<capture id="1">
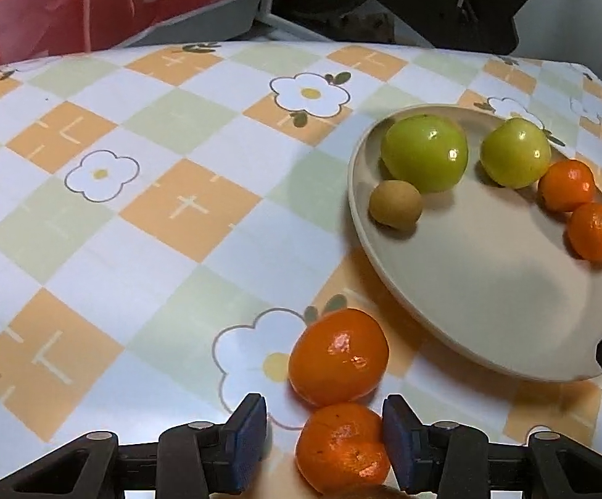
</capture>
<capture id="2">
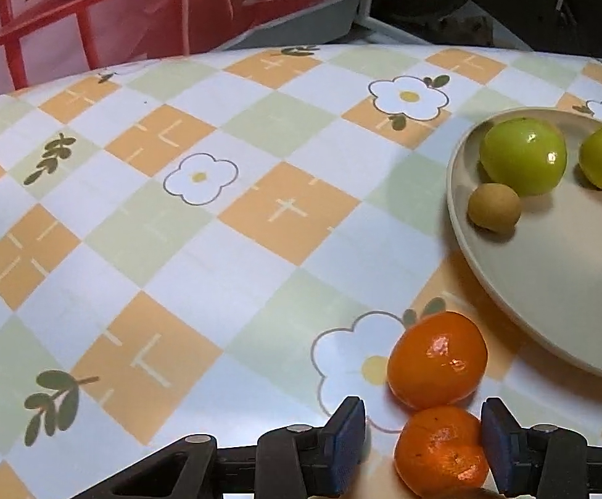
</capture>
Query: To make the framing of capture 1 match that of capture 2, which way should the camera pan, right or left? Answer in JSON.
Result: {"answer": "left"}
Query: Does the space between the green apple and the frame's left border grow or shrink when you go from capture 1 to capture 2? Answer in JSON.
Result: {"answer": "grow"}
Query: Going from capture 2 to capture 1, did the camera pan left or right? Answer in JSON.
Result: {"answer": "right"}
